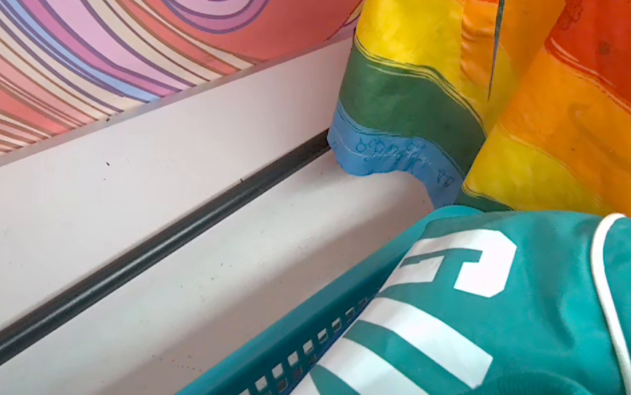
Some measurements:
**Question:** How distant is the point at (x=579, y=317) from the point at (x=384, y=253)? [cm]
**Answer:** Straight line: 15.6 centimetres.

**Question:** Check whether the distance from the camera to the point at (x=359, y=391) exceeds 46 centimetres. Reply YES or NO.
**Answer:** NO.

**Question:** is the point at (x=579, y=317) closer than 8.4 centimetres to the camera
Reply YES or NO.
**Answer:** NO.

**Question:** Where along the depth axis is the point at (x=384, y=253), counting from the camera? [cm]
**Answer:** It's roughly 32.1 centimetres from the lens.

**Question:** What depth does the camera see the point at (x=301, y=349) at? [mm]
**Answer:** 299 millimetres.

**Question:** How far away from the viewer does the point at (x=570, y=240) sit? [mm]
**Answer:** The point at (x=570, y=240) sits about 196 millimetres away.

